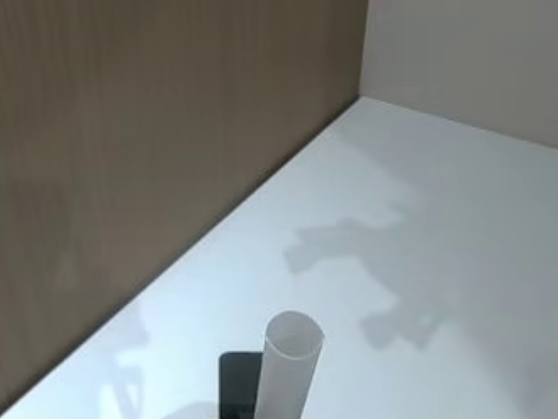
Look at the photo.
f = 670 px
distance camera the point at <546, 365>
Round it. Spell it out.
=> fifty centimetres
How far into the scene is the point at <253, 16>, counting from the camera? Round it. Spell it out.
=> fifty-seven centimetres
Which has the larger distance to the camera, the point at <379, 12> or the point at <457, 240>?
=> the point at <379, 12>
How far do you reckon the point at <546, 365> is from the point at <402, 226>? Round it. Spell it out.
=> nineteen centimetres
